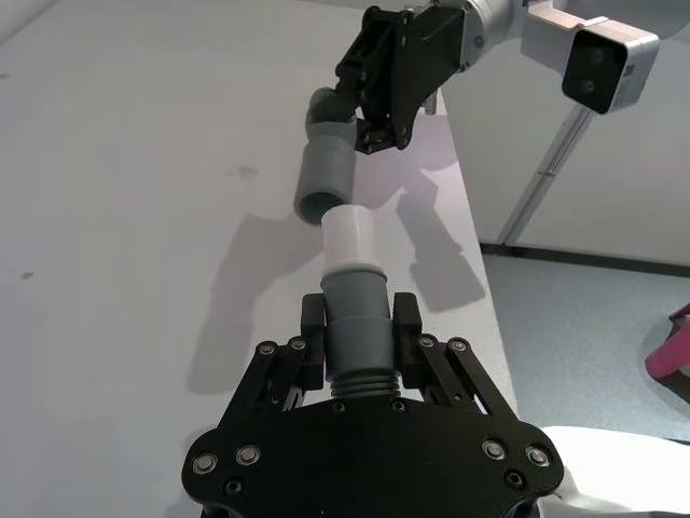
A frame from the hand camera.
[request] At which pixel can you see a grey cuff, and how far away, in centimeters? Write 'none' for anything that's not in the picture.
[reply] (356,308), 16.6 cm
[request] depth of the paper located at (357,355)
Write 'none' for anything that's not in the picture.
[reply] none
[request] How much farther away does the spot at pixel (631,258) sit than the spot at pixel (410,372)?
[reply] 118.8 cm
